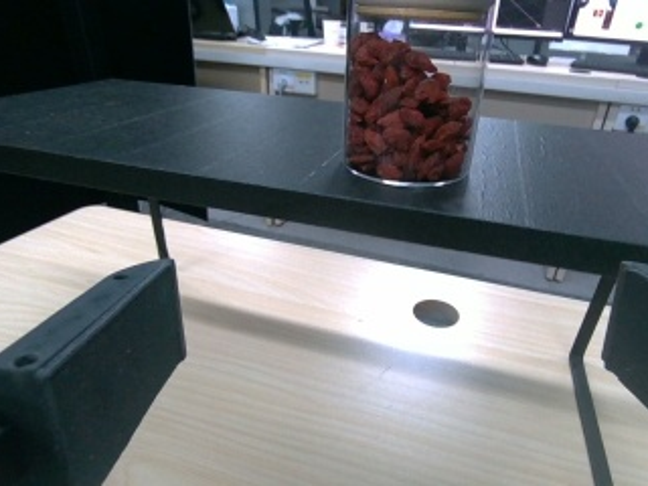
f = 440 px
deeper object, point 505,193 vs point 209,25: Point 209,25.
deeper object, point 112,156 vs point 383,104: Point 112,156.
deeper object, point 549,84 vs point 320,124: Point 549,84.
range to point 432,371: 32.6 centimetres.
